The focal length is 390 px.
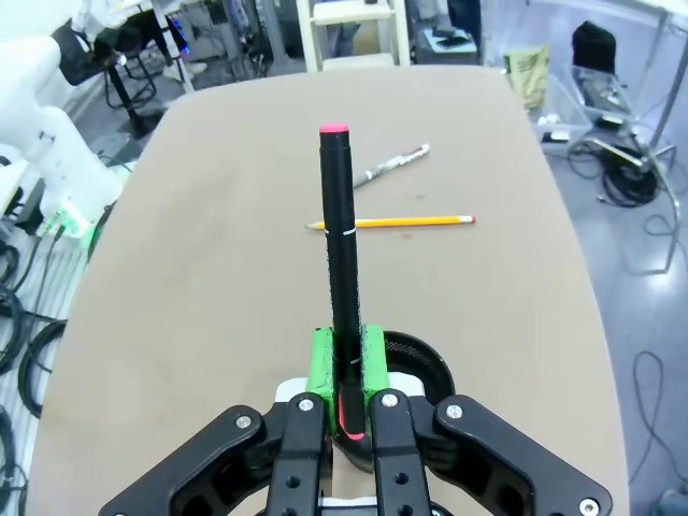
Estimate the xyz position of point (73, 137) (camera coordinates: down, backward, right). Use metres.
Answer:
(-0.232, -0.558, -0.490)

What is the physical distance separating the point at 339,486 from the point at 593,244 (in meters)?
1.53

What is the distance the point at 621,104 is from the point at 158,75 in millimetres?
3012

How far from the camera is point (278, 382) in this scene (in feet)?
1.08

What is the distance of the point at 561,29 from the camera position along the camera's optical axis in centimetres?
191.2

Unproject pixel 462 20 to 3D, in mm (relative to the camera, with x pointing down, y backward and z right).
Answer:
(-1365, -1809, 658)

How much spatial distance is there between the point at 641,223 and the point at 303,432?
1893mm

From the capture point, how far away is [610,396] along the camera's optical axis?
0.28 m

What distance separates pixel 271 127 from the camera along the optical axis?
54.4cm

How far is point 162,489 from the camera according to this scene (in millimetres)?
69

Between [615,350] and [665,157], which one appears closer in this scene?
[615,350]

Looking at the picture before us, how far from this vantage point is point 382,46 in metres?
1.87

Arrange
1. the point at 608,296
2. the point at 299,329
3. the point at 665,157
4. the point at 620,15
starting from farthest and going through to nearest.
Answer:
1. the point at 665,157
2. the point at 620,15
3. the point at 608,296
4. the point at 299,329

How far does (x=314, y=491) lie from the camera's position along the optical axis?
7.3cm

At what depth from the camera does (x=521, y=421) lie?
0.920ft

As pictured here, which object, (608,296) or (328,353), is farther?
(608,296)

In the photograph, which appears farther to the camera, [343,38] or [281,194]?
[343,38]

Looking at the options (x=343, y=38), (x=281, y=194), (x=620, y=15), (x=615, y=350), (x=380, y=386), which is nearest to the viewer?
(x=380, y=386)

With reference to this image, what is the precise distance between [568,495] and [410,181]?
41.4cm

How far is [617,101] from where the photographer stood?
5.442 feet

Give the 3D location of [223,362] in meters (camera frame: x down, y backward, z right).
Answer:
(0.091, -0.345, -0.114)

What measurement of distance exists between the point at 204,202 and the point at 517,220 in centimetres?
37.5

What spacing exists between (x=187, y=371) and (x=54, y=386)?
0.618 feet
